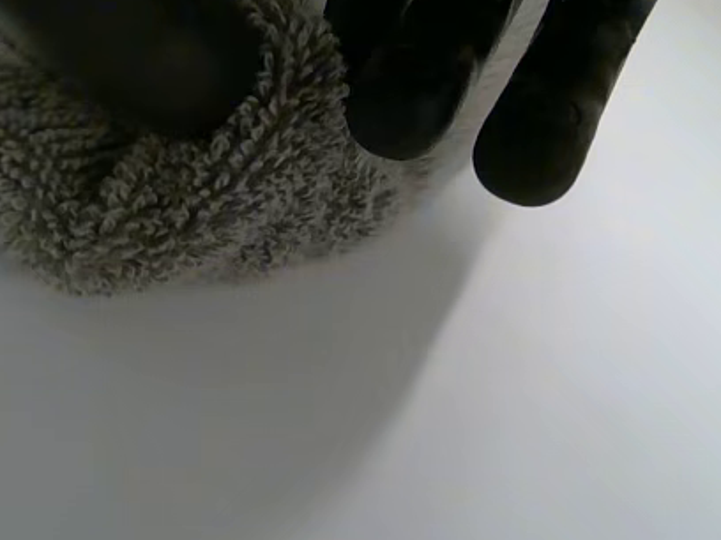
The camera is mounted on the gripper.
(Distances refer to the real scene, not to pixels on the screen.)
Pixel column 702, row 15 and pixel column 440, row 436 sit about four hundred seventeen millimetres from each other.
In the real scene, pixel column 645, row 313 and pixel column 554, row 426 are separated by fifty-eight millimetres, point to point.
The distance from the camera to pixel column 645, row 313 is one hundred ninety-seven millimetres.
The scene depth at pixel column 702, row 15 is four hundred forty-nine millimetres.
